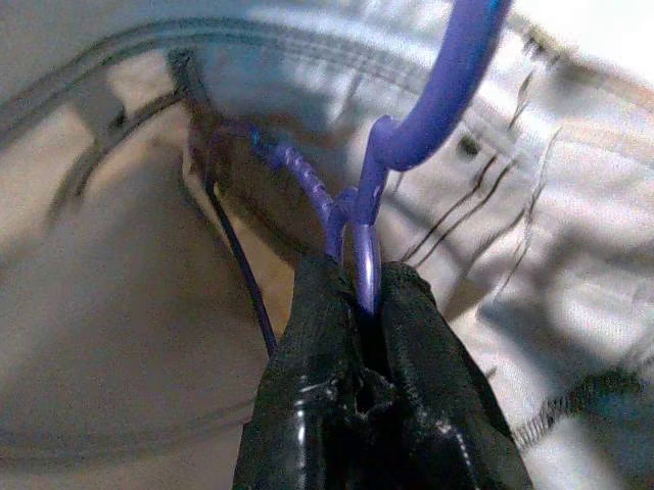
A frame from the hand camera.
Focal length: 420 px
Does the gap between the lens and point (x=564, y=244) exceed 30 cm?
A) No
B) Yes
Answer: A
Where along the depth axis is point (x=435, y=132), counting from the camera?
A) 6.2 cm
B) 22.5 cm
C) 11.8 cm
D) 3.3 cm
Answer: A
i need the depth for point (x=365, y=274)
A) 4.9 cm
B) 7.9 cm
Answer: B
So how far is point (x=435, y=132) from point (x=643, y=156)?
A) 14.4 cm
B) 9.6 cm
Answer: B
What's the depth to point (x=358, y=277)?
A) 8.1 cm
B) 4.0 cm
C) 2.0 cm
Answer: A
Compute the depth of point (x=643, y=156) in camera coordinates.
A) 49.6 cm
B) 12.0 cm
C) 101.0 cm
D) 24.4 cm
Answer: B
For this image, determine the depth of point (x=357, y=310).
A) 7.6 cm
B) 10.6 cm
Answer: A
